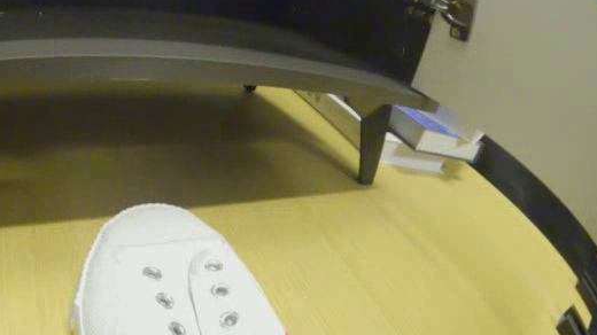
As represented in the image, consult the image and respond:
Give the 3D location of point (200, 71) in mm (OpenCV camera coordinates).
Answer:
(-47, -57, 181)

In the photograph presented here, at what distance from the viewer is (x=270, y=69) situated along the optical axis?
207 mm

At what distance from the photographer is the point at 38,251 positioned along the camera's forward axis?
0.535ft

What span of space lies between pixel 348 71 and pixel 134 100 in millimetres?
244

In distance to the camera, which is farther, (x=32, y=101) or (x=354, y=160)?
(x=354, y=160)

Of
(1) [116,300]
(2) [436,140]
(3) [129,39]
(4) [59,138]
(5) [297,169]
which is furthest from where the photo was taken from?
(2) [436,140]

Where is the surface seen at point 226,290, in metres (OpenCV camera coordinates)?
(-0.033, 0.069, 0.170)

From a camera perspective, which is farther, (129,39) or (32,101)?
(32,101)

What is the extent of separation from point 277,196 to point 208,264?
137 mm

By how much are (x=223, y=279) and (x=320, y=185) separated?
0.647 ft

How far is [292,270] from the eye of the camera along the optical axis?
0.238m

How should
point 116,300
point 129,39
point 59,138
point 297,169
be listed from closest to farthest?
point 116,300, point 129,39, point 59,138, point 297,169

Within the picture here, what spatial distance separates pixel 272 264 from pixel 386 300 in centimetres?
9.4

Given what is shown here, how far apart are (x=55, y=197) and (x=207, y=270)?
127 millimetres

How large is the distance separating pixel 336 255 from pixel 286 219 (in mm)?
50

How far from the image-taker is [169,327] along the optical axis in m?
0.135

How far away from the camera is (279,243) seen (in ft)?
0.843

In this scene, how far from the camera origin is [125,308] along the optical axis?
0.132m

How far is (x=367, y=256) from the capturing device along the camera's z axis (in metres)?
0.287

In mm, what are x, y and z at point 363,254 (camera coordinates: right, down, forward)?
(56, 74, 287)

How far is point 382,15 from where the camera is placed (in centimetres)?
38.0

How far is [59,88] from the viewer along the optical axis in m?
0.357

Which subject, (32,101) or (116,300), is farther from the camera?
(32,101)
